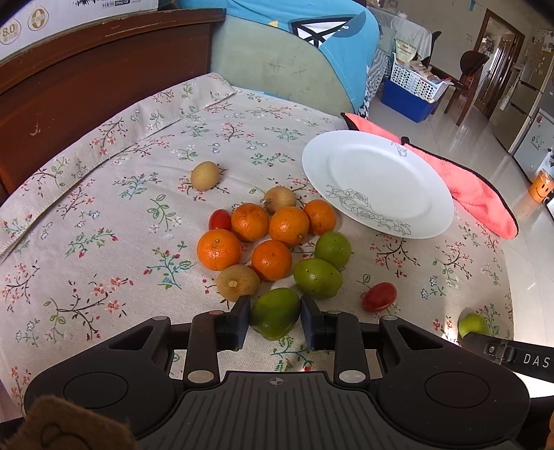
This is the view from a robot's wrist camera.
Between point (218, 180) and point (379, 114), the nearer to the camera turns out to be point (218, 180).
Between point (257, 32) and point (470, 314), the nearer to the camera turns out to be point (470, 314).
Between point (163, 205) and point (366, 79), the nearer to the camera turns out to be point (163, 205).
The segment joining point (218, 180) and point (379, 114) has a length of 151 centimetres.
